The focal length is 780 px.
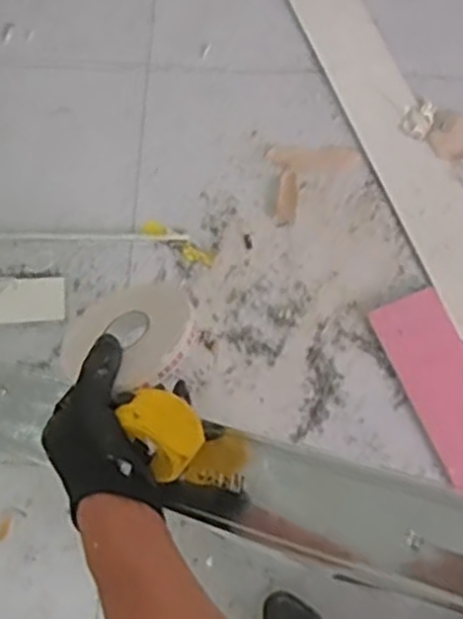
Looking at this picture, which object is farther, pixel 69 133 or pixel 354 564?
pixel 69 133

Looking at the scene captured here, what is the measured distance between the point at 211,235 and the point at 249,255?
0.07 meters

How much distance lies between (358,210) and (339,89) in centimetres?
23.8

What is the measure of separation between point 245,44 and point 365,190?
14.32 inches

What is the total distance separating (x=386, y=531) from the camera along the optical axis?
1.660 feet

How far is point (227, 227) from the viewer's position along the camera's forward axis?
4.518 ft

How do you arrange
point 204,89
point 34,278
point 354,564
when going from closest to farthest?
point 354,564 < point 34,278 < point 204,89

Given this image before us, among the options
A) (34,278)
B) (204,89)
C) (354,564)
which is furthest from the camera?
(204,89)

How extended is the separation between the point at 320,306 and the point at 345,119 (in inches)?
14.15

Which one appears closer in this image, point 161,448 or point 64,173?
point 161,448

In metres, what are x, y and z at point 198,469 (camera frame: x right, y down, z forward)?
(-0.024, 0.114, 0.564)

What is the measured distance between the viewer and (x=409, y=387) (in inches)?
51.66

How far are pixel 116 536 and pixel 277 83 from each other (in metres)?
1.16

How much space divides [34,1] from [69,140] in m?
0.29

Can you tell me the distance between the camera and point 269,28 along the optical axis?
1.47m

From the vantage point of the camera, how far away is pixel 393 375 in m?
1.32

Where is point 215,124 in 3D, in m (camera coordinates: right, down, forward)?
(-0.030, -0.344, 1.432)

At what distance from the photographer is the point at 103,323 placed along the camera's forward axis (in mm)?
593

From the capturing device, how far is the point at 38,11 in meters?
1.42

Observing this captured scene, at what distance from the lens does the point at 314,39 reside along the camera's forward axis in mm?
1463

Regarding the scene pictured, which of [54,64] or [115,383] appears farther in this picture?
[54,64]

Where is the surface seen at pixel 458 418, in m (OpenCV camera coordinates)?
(0.366, 0.175, 1.294)

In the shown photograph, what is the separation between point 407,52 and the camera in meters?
1.46
